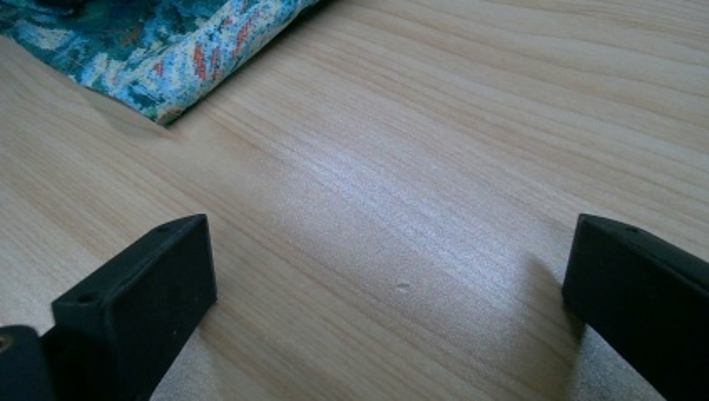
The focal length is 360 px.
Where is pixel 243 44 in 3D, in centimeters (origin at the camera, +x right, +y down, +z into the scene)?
(-4.0, -5.7, 13.2)

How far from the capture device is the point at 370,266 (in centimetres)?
10.1

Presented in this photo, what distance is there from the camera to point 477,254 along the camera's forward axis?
0.101 meters

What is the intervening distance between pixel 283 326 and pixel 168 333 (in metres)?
0.033

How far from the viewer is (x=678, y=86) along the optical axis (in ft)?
0.419

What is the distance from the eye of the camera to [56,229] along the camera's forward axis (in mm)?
108

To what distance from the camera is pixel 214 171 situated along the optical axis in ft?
0.379

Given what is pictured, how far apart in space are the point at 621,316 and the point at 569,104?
83 mm

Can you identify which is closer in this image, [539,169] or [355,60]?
[539,169]

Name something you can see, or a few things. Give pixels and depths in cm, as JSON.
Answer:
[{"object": "cloth", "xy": [168, 50], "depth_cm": 13.2}]

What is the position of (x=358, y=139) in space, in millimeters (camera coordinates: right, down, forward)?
(2, -20, 120)

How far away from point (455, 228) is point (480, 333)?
2.9 cm

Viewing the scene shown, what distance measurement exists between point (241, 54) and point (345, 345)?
10.6cm

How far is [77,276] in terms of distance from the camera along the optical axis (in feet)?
0.333

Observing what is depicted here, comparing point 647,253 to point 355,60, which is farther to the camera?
point 355,60

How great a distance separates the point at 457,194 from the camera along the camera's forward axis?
110 millimetres

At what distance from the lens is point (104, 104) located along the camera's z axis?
0.423 ft

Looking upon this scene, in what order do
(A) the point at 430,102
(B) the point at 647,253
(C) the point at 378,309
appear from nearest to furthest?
(B) the point at 647,253, (C) the point at 378,309, (A) the point at 430,102
